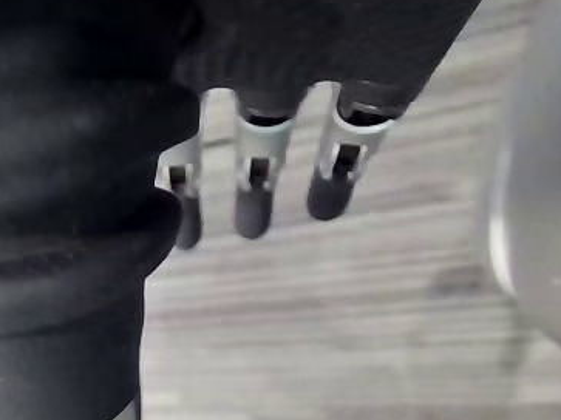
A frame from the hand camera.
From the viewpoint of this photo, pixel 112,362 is 2.4 inches away.
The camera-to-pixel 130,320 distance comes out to 2.6 inches.
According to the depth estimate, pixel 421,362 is 22.9 inches from the camera.
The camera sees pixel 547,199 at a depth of 7.0 inches.
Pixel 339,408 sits 23.1 inches from the camera.
